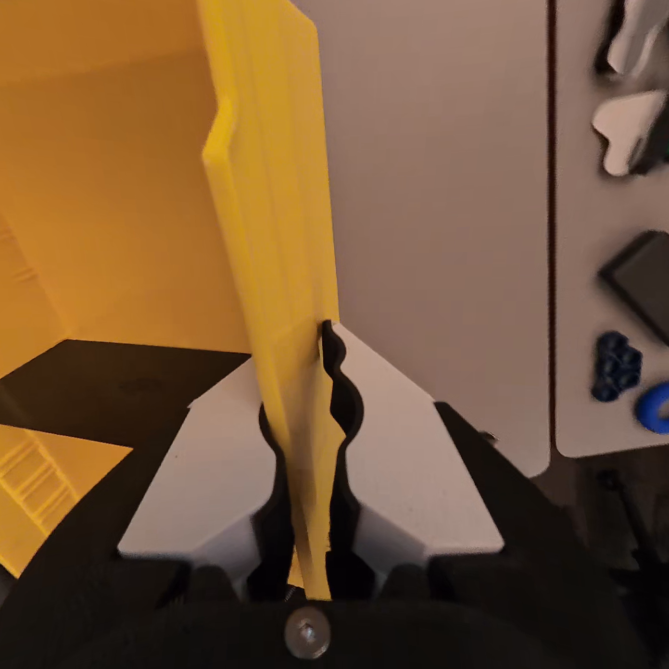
Along the viewing direction, how far away is the spot at pixel 542,329 in inches? Reply in plain English. Roughly 16.3 in from the viewpoint.
What's the camera depth reading for the spot at pixel 384,463 in inches? Reply in plain English. About 3.1 in from the camera.
Find which of the spot at pixel 7,77 and the spot at pixel 544,464 lies farther from the camera. Reply in plain English. My answer is the spot at pixel 544,464.
Give the depth of the spot at pixel 151,270 relative to the camera. (Unit: inches) Reply in plain English. About 7.5 in from the camera.
Which is nearer in depth, the spot at pixel 339,62 or the spot at pixel 90,208? Reply in plain English. The closer one is the spot at pixel 90,208.
If you stretched a string from the spot at pixel 151,270 straight to the spot at pixel 544,464, how long would it be in inches? Reply in plain English. Just about 19.0 in.
